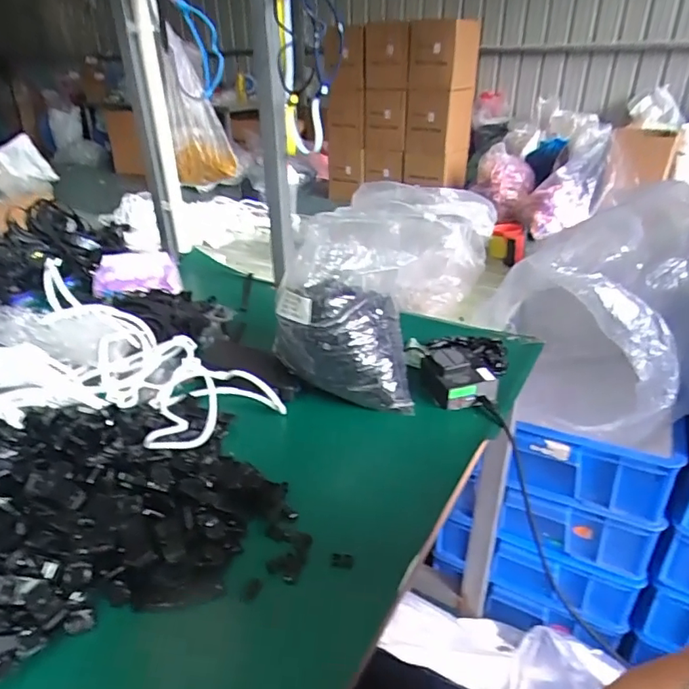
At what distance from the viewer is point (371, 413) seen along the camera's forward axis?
0.637m

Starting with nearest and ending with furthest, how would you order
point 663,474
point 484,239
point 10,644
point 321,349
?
point 10,644 → point 321,349 → point 663,474 → point 484,239

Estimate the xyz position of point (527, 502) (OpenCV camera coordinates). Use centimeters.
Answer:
(34.9, 30.1, 99.8)

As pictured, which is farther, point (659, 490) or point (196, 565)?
point (659, 490)

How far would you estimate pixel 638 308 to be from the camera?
71.4 cm

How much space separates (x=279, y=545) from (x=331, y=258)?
0.318 m

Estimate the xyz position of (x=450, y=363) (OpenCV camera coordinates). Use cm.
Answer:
(13.1, 2.3, 64.8)

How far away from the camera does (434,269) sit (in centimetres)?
105.3

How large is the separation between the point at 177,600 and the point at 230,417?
0.242m

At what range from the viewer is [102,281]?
916mm

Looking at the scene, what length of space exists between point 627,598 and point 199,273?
106.2cm

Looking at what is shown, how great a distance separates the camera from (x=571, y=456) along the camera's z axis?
0.882 metres

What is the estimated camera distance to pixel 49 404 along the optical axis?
0.608 metres

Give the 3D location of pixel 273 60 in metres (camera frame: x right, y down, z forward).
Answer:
(-0.103, -0.411, 0.759)

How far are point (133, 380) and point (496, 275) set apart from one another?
861 millimetres

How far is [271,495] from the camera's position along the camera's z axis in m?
0.501

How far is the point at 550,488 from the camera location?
952 millimetres

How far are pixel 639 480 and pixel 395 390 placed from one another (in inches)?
19.98

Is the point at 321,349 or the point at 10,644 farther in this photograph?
the point at 321,349

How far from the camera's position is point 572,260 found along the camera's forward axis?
2.819ft

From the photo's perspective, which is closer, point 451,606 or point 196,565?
point 196,565

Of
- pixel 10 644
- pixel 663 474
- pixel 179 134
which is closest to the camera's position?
pixel 10 644

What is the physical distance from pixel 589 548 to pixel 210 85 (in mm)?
1148
